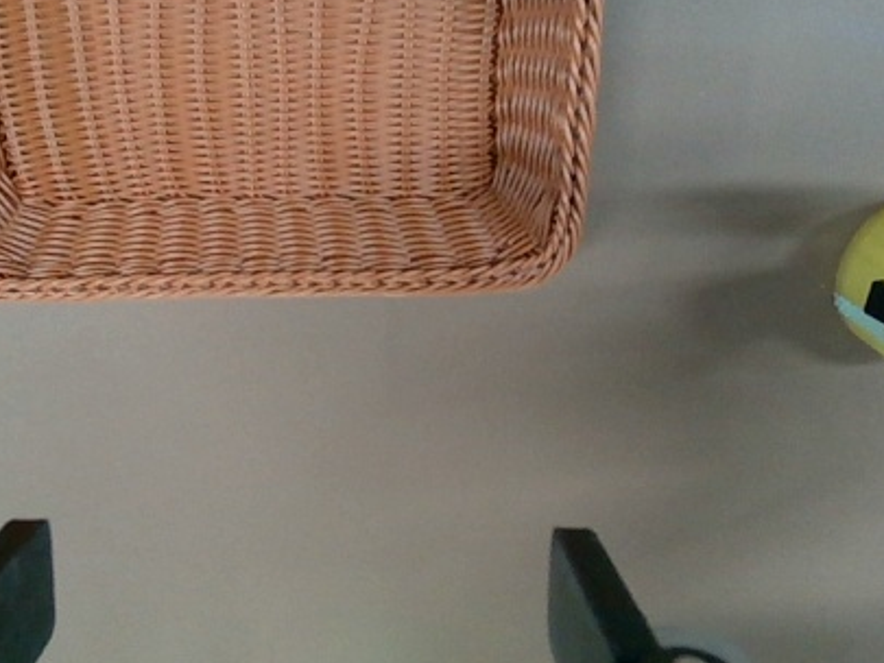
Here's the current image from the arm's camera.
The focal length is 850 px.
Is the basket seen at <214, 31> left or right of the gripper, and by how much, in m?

0.065 metres left or so.

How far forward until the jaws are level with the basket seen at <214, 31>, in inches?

About 11.7 inches, forward only.

